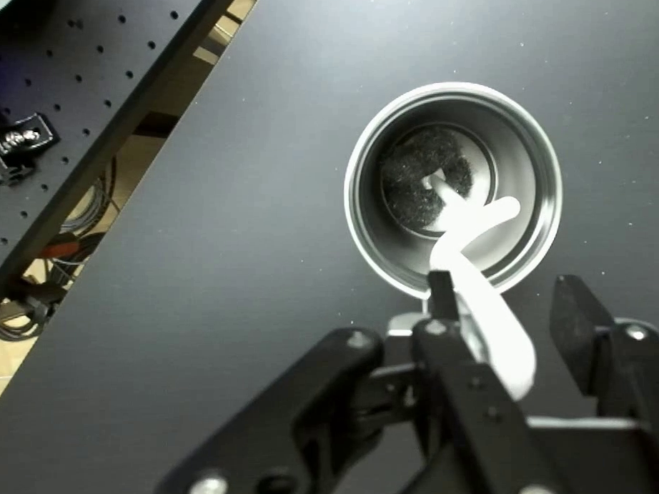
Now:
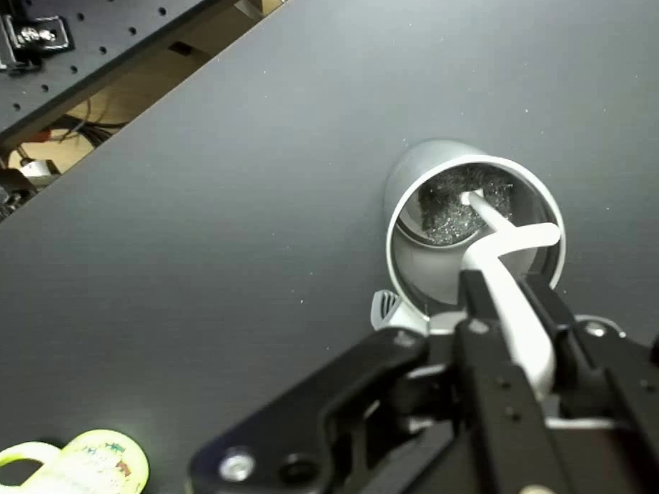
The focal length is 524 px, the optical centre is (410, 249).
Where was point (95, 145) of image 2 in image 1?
hidden
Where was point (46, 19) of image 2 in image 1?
[26, 120]
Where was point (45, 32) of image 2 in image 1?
[28, 132]
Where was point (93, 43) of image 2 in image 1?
[76, 128]
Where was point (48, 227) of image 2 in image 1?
[86, 323]
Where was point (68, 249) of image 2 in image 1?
[110, 340]
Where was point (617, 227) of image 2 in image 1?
out of view
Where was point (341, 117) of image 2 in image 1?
[332, 119]
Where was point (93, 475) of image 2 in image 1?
out of view
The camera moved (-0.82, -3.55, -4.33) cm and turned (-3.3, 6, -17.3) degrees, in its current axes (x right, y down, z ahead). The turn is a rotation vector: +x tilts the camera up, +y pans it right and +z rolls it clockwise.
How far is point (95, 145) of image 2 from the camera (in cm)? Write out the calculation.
Match in image 1: hidden, so can't triangulate
Depth by eye ≈ 119.8 cm
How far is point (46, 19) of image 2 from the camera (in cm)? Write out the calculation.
Match in image 1: (26, 120)
Lens distortion: small
Corrected for the turn = (26, 120) rotated by (3.3, -6, 17.3) degrees = (-6, -55)
Parallax in y = -55 - 19 = -74 px
Pixels from centre = -55 - 249 = -304 px
Depth = (focal length * move down - pixels from centre * move ahead) / parallax = (524 * (-3.55) - (-304) * (-4.33)) / (-74) = (-1860.2 - 1316.32) / (-74) = -3176.52 / (-74) = 42.9 cm
